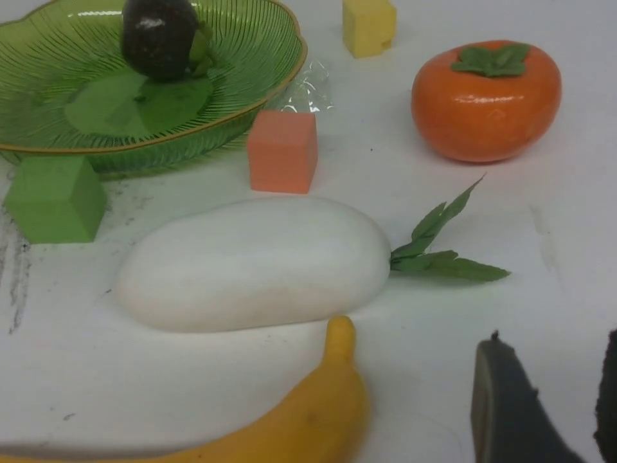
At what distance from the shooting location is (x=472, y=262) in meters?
0.289

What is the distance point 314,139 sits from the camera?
1.165ft

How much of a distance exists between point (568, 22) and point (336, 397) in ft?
1.418

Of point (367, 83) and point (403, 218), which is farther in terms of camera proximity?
point (367, 83)

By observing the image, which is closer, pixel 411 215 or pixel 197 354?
pixel 197 354

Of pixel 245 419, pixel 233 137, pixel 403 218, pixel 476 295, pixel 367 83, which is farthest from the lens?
pixel 367 83

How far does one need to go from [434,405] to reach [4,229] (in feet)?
0.857

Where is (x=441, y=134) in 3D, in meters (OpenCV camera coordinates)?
(0.079, -0.057, 0.343)

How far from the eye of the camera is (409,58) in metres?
0.477

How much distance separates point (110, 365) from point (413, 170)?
0.210 metres

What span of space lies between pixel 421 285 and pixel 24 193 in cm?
21.2

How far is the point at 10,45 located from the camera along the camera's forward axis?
444 millimetres

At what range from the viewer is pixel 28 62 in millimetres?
449

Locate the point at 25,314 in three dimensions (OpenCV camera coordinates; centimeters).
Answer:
(-14.1, 4.2, 29.8)

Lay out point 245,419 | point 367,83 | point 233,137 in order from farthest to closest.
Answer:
point 367,83
point 233,137
point 245,419

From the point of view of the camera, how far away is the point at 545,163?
0.364 meters

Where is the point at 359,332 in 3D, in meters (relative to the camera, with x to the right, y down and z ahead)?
(0.024, 0.048, 0.277)

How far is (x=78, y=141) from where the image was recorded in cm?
40.1

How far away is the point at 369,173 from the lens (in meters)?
0.368

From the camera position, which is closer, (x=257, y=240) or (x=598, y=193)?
(x=257, y=240)

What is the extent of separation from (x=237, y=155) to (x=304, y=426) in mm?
214

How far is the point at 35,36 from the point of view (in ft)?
1.502

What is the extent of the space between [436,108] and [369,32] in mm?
164
